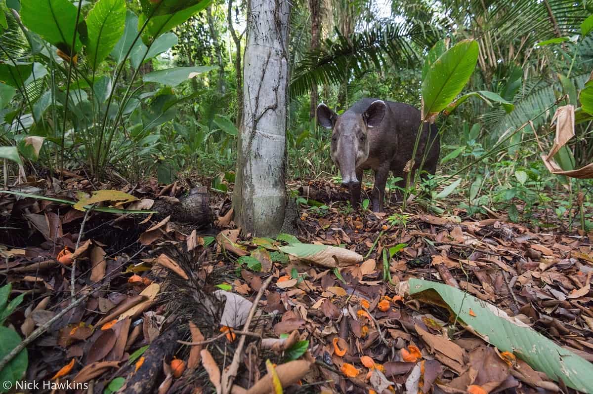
Before I do anything, I need to know how wide the dead wood log at (188,208) is. -> 0.20 metres
Work out how far the palm frond at (361,54) is from the camera's viewpoint. -> 5.02 metres
Who's farther from the camera here, the fallen twig at (74,259) or the green plant stem at (502,141)? -> The green plant stem
Give me the range from the camera to the dead wood log at (188,208). -> 1.94 metres
